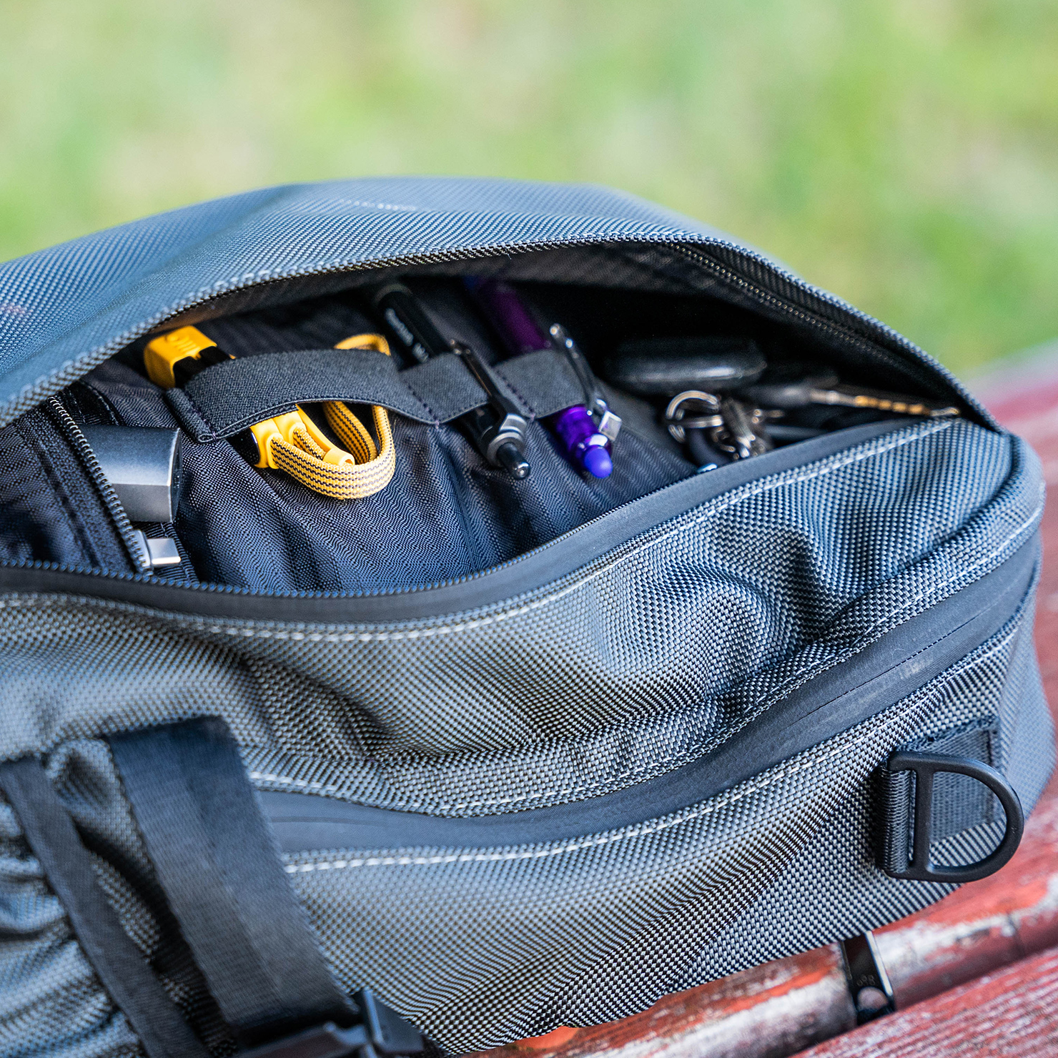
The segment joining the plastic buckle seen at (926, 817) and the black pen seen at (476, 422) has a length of 0.194m.
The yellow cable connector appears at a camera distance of 0.505m.
